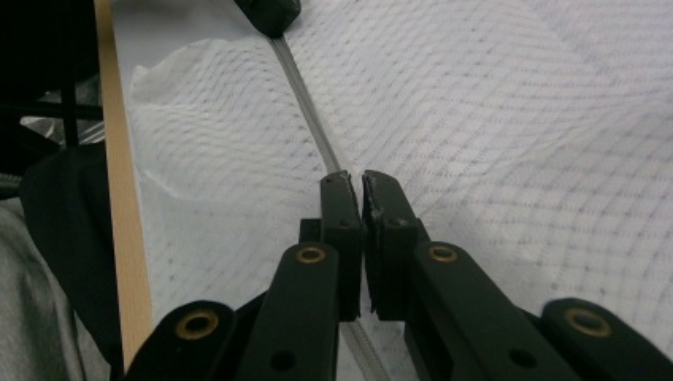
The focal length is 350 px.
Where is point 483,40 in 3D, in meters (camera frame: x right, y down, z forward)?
(0.063, -0.064, 0.146)

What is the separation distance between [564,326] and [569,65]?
0.119m

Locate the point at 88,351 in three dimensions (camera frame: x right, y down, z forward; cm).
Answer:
(-15.0, 9.8, 20.7)

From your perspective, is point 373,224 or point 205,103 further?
point 205,103

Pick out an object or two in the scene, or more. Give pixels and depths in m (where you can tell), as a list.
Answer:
- mesh bag (508,119)
- zipper (305,102): 0.164 m

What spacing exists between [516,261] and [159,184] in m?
0.155

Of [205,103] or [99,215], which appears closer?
[205,103]

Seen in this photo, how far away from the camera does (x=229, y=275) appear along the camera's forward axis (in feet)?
0.434

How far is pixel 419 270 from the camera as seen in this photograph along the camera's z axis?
0.226ft

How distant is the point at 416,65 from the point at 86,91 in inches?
53.58

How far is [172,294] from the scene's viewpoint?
135mm

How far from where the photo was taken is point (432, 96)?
0.140 metres

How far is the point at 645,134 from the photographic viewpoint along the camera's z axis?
0.368ft

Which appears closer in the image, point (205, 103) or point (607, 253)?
point (607, 253)

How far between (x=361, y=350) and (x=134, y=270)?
135 millimetres

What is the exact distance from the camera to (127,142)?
209 millimetres

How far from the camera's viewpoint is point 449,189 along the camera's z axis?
0.124 metres

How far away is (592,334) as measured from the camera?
5.4 cm
